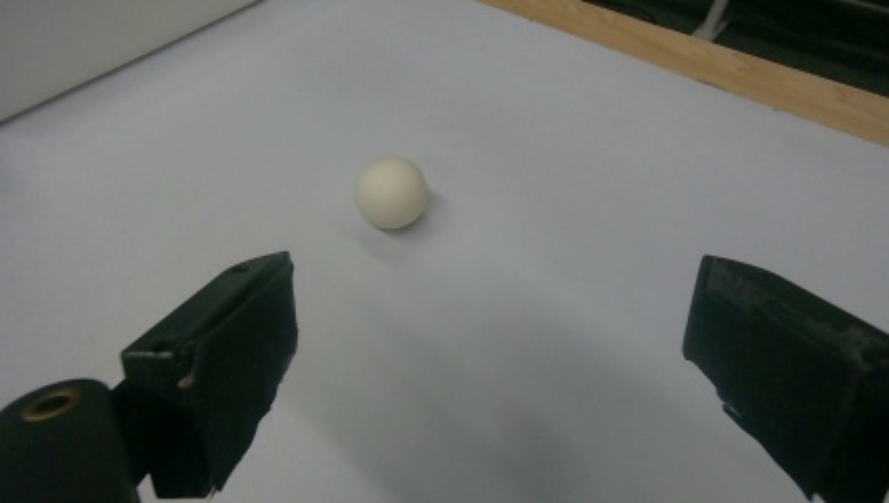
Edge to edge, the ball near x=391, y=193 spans 1.5 in.
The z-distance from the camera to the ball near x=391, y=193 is 9.2 in.
